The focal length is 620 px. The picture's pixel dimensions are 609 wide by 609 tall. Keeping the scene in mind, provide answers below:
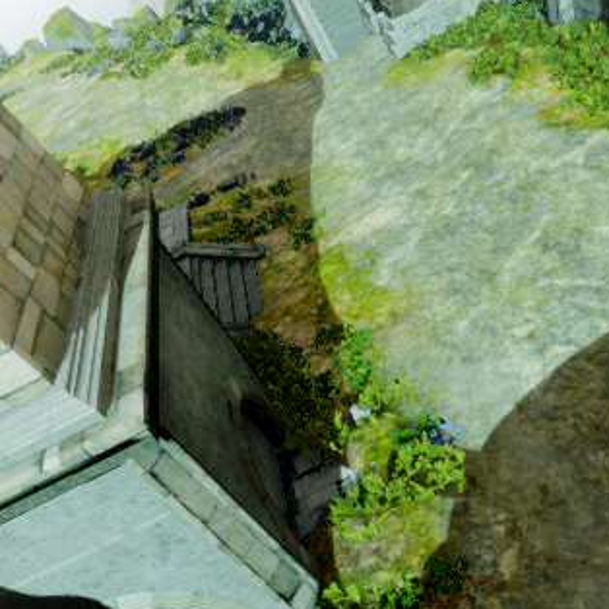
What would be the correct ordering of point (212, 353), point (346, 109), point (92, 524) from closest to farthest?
point (92, 524), point (212, 353), point (346, 109)

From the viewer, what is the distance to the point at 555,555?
27.0ft

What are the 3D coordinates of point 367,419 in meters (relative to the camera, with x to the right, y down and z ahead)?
(1.19, 2.18, 11.41)

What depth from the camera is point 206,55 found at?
3265 cm

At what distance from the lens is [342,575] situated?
9.21 meters

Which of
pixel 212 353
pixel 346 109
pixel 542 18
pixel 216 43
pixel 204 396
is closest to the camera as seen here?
pixel 204 396

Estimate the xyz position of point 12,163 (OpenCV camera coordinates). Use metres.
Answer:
(-3.54, -1.68, 7.92)

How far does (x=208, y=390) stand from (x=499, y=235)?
295 inches

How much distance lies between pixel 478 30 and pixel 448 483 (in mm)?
17004

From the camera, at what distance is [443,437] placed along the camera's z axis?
404 inches

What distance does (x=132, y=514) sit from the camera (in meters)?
7.06

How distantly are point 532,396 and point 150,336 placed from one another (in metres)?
6.45

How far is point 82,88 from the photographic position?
125 ft

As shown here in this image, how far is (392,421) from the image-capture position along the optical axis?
11145mm

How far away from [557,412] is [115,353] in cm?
697

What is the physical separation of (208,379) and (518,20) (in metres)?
17.1

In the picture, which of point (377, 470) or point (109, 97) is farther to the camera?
point (109, 97)

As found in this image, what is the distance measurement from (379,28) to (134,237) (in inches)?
817

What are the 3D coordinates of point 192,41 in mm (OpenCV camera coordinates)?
(-5948, -14127, 34964)

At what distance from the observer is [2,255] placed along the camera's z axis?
6601mm

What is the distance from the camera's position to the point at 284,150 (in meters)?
22.5

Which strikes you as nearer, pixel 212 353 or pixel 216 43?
pixel 212 353

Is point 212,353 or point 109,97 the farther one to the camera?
point 109,97
